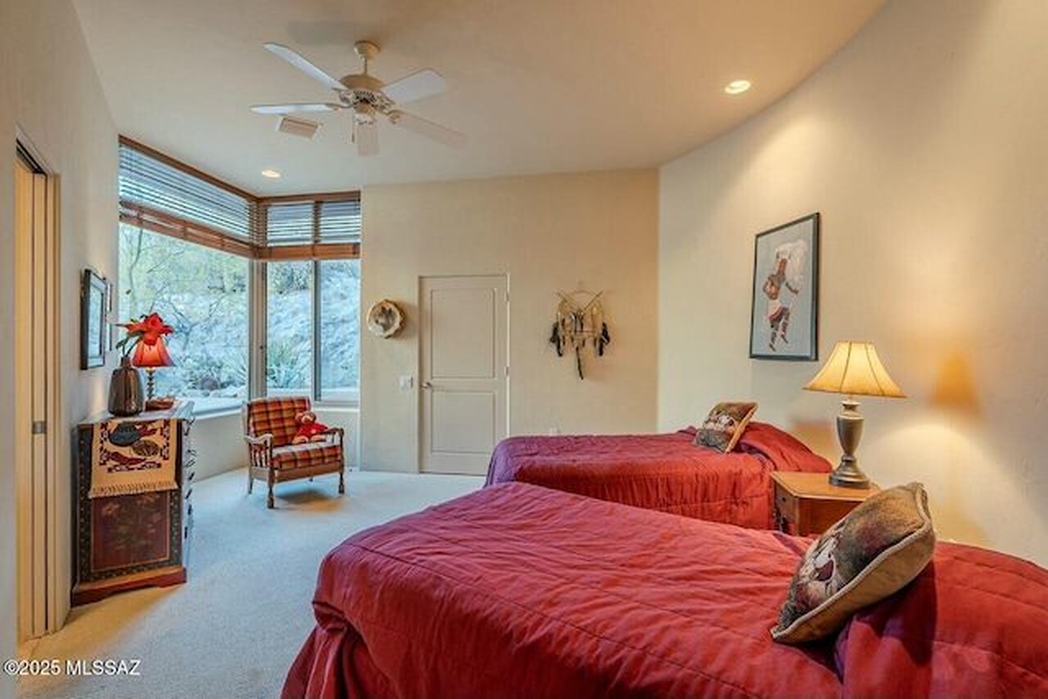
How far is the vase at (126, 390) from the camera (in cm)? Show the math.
Edges: (127, 356), (125, 416)
Physical size ≈ 34.9 cm
Size in pixels = sqrt((127 - 125)^2 + (416 - 356)^2) = 60 px
Focal length ≈ 480 px
Distance = focal length * physical size / size in pixels = 480 * 34.9 / 60 = 279.2 cm
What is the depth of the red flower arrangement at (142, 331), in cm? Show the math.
Edges: (117, 345), (170, 325)
Physical size ≈ 35.7 cm
Size in pixels = sqrt((170 - 117)^2 + (345 - 325)^2) = 57 px
Distance = focal length * physical size / size in pixels = 480 * 35.7 / 57 = 300.6 cm
